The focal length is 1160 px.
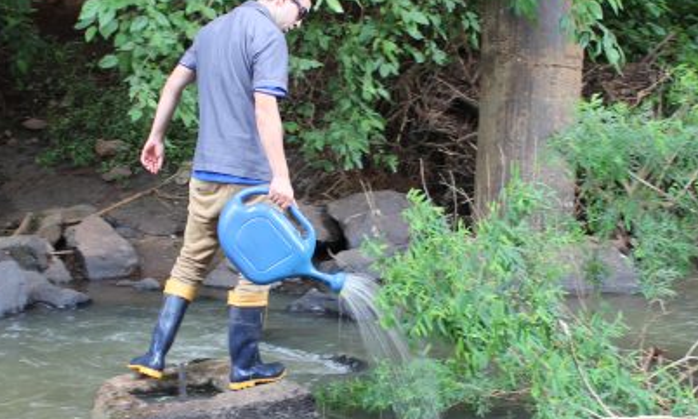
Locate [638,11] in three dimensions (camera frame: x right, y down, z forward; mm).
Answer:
(3079, -2105, 12479)

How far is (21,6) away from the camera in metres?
12.6

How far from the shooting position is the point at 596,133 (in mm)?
5376

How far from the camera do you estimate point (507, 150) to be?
949cm

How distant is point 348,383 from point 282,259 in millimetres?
1204

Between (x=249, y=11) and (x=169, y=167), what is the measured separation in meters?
6.74

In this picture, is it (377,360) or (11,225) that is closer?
(377,360)

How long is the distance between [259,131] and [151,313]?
368 cm

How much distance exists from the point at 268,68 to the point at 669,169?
6.34ft

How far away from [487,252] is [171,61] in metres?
4.35

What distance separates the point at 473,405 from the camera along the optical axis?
5.74 metres

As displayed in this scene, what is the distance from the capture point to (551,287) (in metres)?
4.67

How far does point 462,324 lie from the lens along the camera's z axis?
448 centimetres

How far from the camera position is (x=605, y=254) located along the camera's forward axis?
8702 millimetres

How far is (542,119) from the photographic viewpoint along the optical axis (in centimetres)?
937

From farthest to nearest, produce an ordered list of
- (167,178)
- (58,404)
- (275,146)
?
(167,178) → (58,404) → (275,146)

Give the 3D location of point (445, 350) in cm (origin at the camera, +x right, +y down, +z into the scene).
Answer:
(59, 86, 707)

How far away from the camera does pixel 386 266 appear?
4.77m

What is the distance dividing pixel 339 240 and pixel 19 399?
4.56m

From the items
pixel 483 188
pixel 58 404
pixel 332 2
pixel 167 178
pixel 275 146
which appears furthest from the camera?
pixel 167 178

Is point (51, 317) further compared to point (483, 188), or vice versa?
point (483, 188)

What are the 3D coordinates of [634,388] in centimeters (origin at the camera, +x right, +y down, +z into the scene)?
(110, 69, 447)

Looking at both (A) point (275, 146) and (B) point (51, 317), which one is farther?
(B) point (51, 317)
